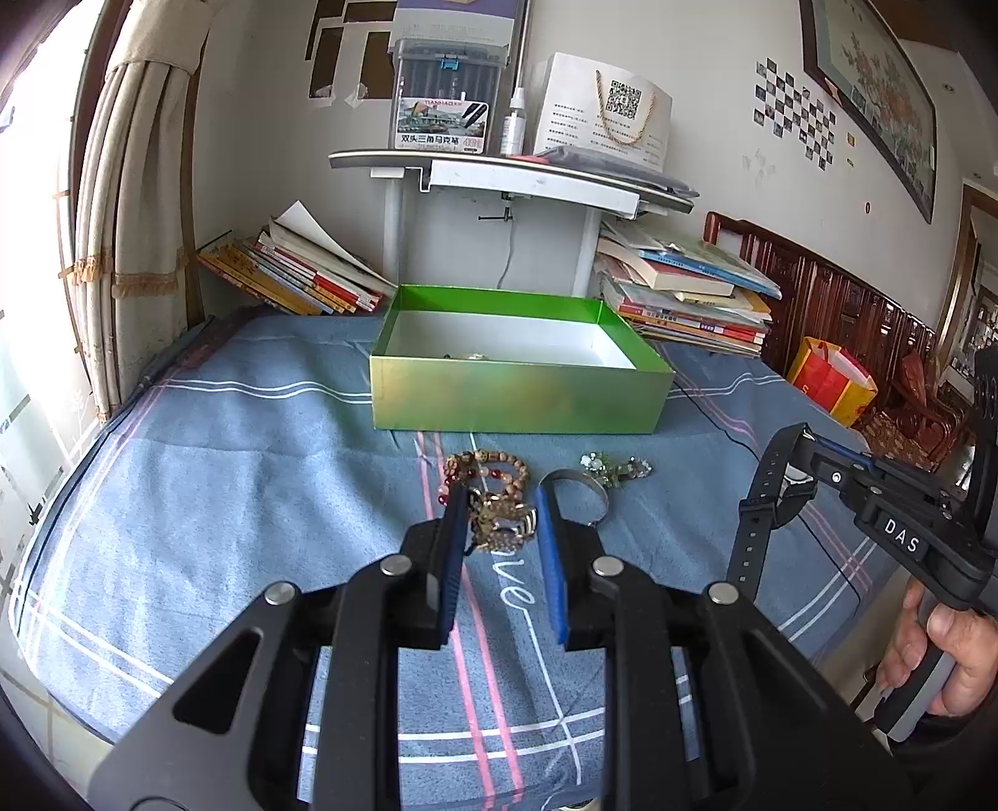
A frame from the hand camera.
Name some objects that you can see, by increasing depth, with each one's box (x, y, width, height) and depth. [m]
green box: [370, 286, 304, 148]; 0.300 m
book: [275, 200, 122, 94]; 0.420 m
book: [206, 244, 116, 71]; 0.440 m
book: [241, 234, 115, 79]; 0.461 m
white paper bag: [531, 53, 141, 119]; 0.462 m
book: [234, 242, 110, 72]; 0.484 m
book: [198, 248, 123, 66]; 0.488 m
book: [269, 221, 114, 90]; 0.491 m
book: [597, 236, 137, 60]; 0.491 m
book: [604, 215, 178, 84]; 0.513 m
book: [674, 288, 98, 34]; 0.556 m
book: [632, 323, 127, 34]; 0.575 m
book: [616, 304, 149, 42]; 0.585 m
book: [620, 312, 143, 39]; 0.585 m

